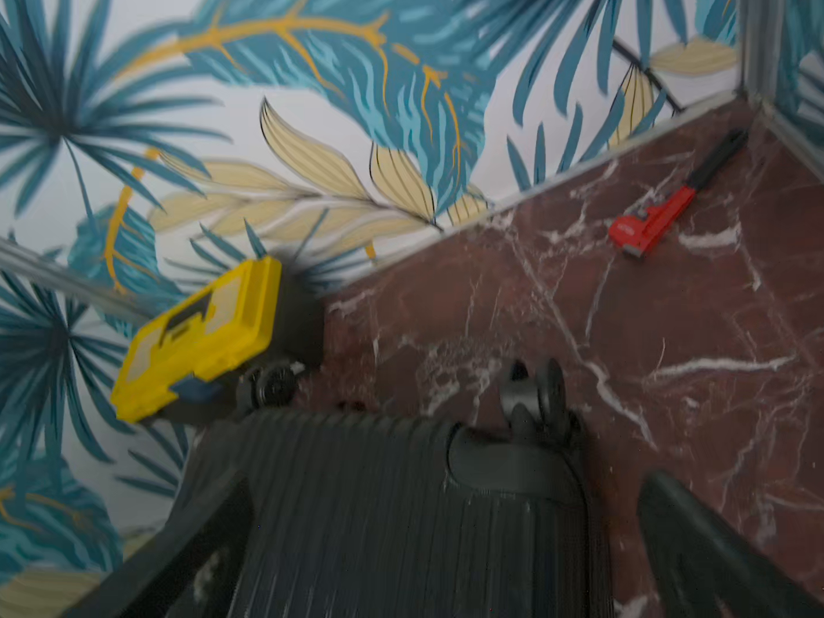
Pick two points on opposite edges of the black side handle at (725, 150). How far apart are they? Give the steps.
Physical span ≈ 10.1 cm
Edges: (691, 187), (745, 130)
Span in the image = √((745 − 691)² + (187 − 130)²) = 79 px
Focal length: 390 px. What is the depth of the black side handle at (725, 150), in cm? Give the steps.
Distance = focal length × physical span / span in the image = 390 × 10.1 / 79 = 49.9 cm
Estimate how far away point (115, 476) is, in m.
0.737
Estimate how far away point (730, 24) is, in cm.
53.3
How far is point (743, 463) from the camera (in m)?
0.365
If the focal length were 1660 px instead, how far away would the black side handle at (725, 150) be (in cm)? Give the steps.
Distance = focal length × physical span / span in the image = 1660 × 10.1 / 79 = 212.2 cm
